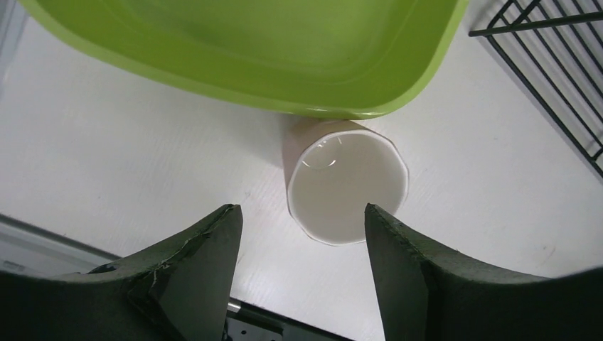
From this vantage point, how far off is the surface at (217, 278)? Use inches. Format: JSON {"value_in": 4.3}
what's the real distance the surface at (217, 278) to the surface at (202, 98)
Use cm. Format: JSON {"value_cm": 21.0}
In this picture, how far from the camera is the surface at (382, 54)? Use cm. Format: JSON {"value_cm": 27.2}
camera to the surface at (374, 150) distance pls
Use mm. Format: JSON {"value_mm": 205}
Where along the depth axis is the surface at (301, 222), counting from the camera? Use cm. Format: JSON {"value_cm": 20.8}
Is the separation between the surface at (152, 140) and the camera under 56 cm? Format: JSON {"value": true}
